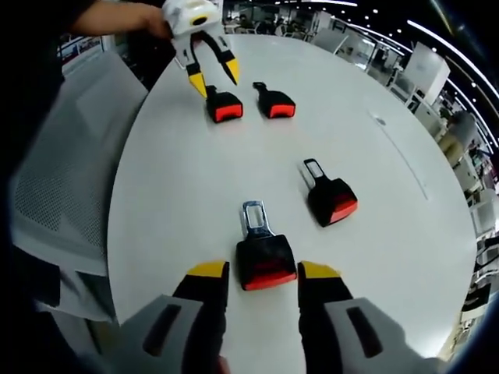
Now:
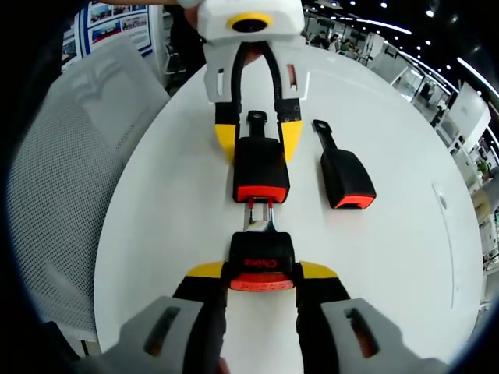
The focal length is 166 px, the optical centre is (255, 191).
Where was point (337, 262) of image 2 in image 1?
[281, 142]
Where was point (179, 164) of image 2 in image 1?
[170, 119]
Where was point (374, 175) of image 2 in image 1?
[302, 103]
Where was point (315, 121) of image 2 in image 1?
[254, 83]
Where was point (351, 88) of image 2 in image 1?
[287, 60]
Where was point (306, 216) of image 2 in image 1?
[253, 124]
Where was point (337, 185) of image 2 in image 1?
[268, 103]
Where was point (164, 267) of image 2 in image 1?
[171, 165]
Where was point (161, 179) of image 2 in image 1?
[160, 128]
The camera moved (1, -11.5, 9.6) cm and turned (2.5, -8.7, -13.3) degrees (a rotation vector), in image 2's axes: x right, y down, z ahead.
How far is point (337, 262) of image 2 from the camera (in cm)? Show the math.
In image 1: (281, 142)
Lens distortion: too large to triangulate
Estimated depth: about 13.2 cm
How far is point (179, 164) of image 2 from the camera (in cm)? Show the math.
In image 1: (170, 119)
Lens distortion: too large to triangulate
Estimated depth: about 18.0 cm
